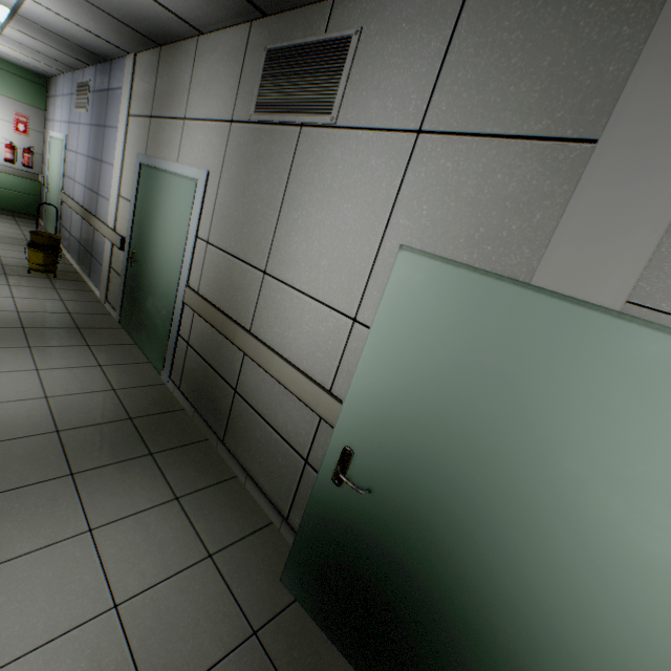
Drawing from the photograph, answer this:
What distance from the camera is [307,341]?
7.17 ft

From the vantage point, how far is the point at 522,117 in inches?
53.2

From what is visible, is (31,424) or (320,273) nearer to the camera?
(320,273)

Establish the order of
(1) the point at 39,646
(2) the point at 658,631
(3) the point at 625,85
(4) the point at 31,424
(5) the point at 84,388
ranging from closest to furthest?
(2) the point at 658,631 → (3) the point at 625,85 → (1) the point at 39,646 → (4) the point at 31,424 → (5) the point at 84,388

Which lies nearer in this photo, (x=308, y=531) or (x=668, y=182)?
(x=668, y=182)

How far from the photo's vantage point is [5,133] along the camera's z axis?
7.70m

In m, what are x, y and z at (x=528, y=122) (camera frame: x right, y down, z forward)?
(0.77, -0.85, 1.34)

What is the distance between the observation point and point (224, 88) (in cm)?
281

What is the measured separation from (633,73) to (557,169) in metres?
0.32

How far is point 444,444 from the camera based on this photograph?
138 cm

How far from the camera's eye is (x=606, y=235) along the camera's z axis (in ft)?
3.81

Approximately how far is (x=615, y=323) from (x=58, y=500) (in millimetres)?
2978

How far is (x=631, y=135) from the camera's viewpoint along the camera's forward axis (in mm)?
1114

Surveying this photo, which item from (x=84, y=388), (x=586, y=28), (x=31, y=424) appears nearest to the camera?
(x=586, y=28)

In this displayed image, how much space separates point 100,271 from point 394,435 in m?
5.60

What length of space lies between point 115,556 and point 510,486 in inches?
82.7

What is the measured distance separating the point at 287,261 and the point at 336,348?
0.73 metres

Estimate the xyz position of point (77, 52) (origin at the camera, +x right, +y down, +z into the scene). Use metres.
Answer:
(-3.77, -4.12, 4.89)

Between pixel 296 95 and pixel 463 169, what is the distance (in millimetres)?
1378

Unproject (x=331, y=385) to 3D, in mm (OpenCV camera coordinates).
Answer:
(-22, 304, 2049)

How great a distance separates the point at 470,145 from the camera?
149 centimetres

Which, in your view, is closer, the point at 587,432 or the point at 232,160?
the point at 587,432

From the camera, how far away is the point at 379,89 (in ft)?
5.92
